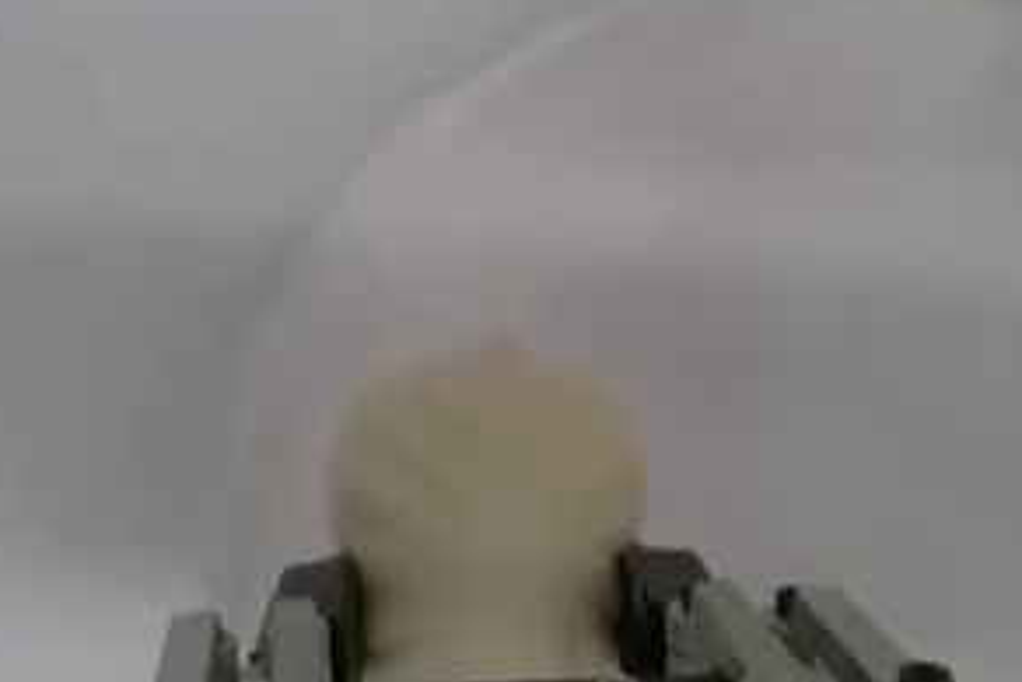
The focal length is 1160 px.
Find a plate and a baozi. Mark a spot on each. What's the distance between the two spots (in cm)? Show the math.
Plate: pixel (950, 246), depth ≈ 31.6 cm
Baozi: pixel (484, 498), depth ≈ 21.6 cm
Offset across the image ≈ 14.1 cm
Depth offset = 31.6 - 21.6 = 10.0 cm
Distance = √(offset across the image² + depth offset²) = √(14.1² + 10.0²) = 17.3 cm
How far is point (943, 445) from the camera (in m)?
0.315
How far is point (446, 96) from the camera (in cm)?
31.5
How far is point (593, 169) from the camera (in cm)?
31.5
